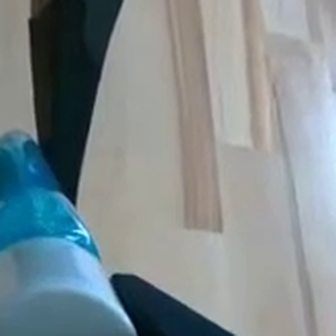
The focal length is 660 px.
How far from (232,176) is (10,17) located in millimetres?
148

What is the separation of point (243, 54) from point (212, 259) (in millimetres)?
134

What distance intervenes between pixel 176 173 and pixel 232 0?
0.429 ft

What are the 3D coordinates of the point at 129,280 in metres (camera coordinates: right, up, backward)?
(-0.006, -0.018, -0.106)

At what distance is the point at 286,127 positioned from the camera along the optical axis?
415mm

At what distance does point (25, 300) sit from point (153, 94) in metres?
0.302

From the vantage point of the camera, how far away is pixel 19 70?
0.340m

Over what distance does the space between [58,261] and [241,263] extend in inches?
11.03

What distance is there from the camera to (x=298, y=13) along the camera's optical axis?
1.501 ft

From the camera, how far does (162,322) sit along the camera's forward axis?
88 mm

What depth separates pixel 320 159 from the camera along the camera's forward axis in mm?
418

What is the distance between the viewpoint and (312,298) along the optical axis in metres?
0.377

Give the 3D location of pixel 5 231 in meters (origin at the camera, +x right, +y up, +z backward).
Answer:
(-0.026, -0.010, -0.103)

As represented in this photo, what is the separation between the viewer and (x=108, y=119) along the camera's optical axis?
357 mm

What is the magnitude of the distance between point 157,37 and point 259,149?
0.279 feet

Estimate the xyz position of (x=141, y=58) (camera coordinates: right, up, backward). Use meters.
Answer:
(-0.016, 0.061, -0.383)

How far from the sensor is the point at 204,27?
415 millimetres

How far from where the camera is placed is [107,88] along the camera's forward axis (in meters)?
0.363
